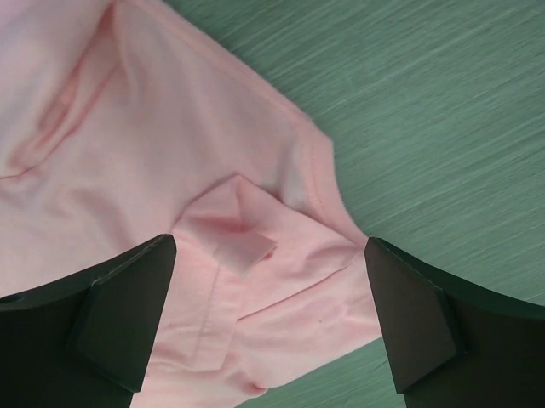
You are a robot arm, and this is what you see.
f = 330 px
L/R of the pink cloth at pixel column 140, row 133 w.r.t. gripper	Left
